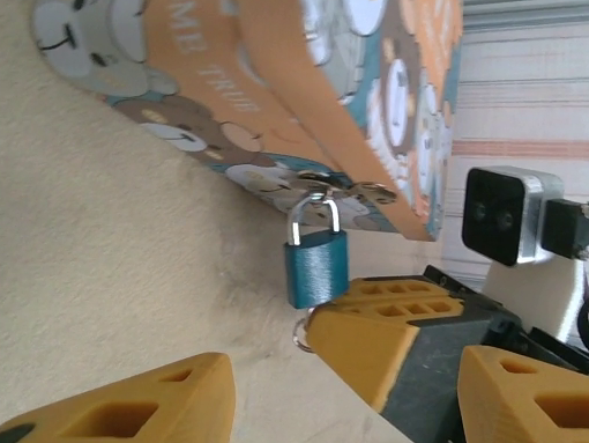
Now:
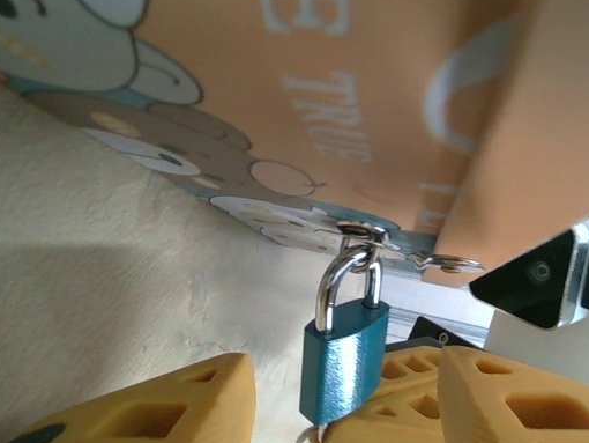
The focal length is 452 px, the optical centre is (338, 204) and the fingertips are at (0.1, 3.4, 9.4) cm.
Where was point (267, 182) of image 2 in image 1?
[238, 142]
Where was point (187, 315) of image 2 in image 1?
[220, 254]
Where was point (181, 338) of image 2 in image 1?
[217, 269]
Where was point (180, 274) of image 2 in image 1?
[211, 224]
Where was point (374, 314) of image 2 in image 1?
[336, 237]
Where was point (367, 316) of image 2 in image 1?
[331, 238]
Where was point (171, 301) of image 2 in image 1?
[206, 240]
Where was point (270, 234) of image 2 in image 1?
[281, 207]
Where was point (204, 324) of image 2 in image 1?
[235, 266]
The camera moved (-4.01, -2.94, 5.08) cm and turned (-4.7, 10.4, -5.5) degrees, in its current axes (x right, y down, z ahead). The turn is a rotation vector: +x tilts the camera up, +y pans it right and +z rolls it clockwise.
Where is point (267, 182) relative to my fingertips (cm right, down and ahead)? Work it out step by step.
In image 1: (238, 142)
Lens distortion: small
Corrected for the turn = (238, 142) rotated by (4.7, -10.4, 5.5) degrees = (154, 85)
Disparity in x = 154 − 267 = -113 px
Pixels from centre = 154 − 338 = -184 px
Depth = (focal length × move right − pixels from centre × move ahead) / disparity = (452 × (-4.01) − (-184) × 5.08) / (-113) = (-1812.52 − (-934.72)) / (-113) = -877.8 / (-113) = 7.8 cm
Right of the camera = (x − centre x) × depth / focal length = (267 − 338) × 7.8 / 452 = -1.2 cm
Down from the camera = (y − centre y) × depth / focal length = (182 − 204) × 7.8 / 452 = -0.4 cm
Offset = (right, down, depth) − fingertips = (-1.2, -0.4, 7.8) − (0.1, 3.4, 9.4) = (-1.3, -3.8, -1.6) cm
Between the fingers? no
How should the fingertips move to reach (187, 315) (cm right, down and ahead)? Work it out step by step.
In image 1: (220, 254)
Lens distortion: small
Corrected for the turn = (220, 254) rotated by (4.7, -10.4, 5.5) degrees = (125, 202)
Disparity in y = 202 − 315 = -113 px
Pixels from centre = 202 − 204 = -2 px
Depth = (focal length × move down − pixels from centre × move ahead) / disparity = (452 × (-2.94) − (-2) × 5.08) / (-113) = (-1328.88 − (-10.16)) / (-113) = -1318.72 / (-113) = 11.7 cm
Right of the camera = (x − centre x) × depth / focal length = (187 − 338) × 11.7 / 452 = -3.9 cm
Down from the camera = (y − centre y) × depth / focal length = (315 − 204) × 11.7 / 452 = 2.9 cm
Offset = (right, down, depth) − fingertips = (-3.9, 2.9, 11.7) − (0.1, 3.4, 9.4) = (-4.0, -0.5, 2.3) cm
Between the fingers? no
